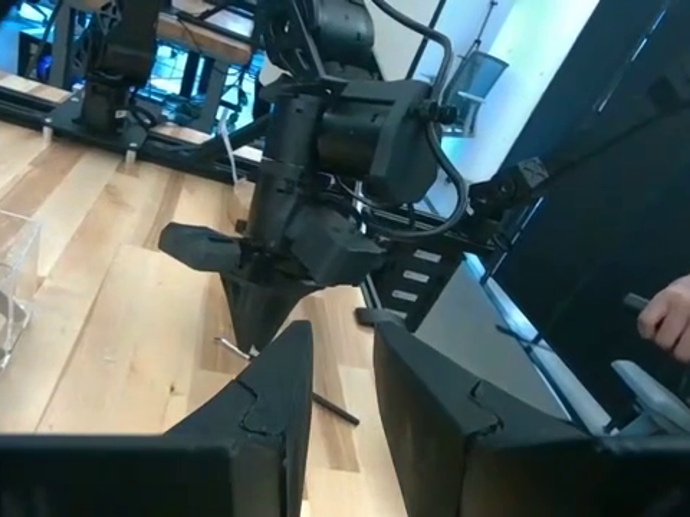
Prompt: Give the depth of pixel (22, 300) relative to the camera. Tell me briefly.
Response: It's about 31.9 cm away.

Prompt: For this image, is the camera closer to pixel (377, 105) or not, when compared with pixel (515, 256)?
Response: yes

Prompt: Looking at this photo, what's the depth of pixel (286, 275)? Tell me briefly.
Response: It's about 37.1 cm away.

